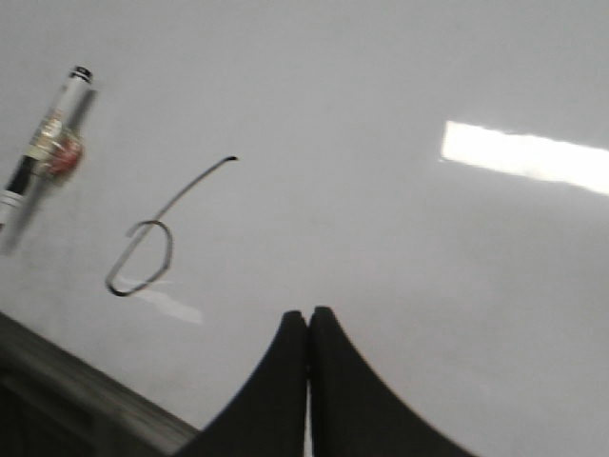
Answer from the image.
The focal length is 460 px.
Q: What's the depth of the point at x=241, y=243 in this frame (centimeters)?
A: About 29.3 centimeters.
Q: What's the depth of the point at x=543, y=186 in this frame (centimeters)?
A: About 25.5 centimeters.
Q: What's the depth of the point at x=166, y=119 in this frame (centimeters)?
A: About 35.4 centimeters.
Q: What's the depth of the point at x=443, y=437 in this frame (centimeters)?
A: About 6.5 centimeters.
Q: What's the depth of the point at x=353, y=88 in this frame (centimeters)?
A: About 31.2 centimeters.
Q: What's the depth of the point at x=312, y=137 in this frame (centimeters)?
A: About 30.6 centimeters.
